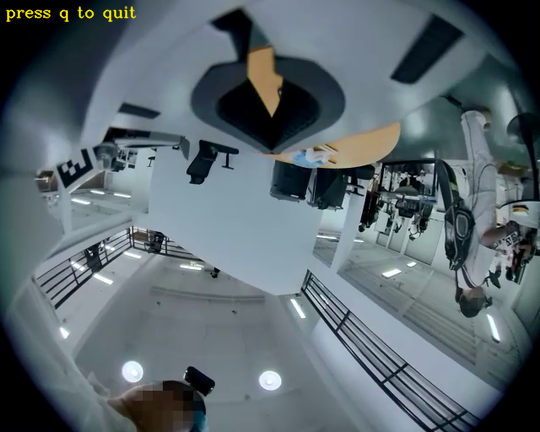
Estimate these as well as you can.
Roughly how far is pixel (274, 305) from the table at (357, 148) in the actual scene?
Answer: 5.80 m
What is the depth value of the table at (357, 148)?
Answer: 0.54 m
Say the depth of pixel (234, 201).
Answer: 2.37 m
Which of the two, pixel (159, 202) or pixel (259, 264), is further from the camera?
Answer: pixel (259, 264)
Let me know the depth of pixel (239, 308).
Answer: 4.79 m
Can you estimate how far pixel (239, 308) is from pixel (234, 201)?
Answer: 5.03 m
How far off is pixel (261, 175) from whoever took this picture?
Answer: 2.40 m
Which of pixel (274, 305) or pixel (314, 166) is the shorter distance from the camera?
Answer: pixel (314, 166)
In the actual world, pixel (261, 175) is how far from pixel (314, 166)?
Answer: 1.67 m
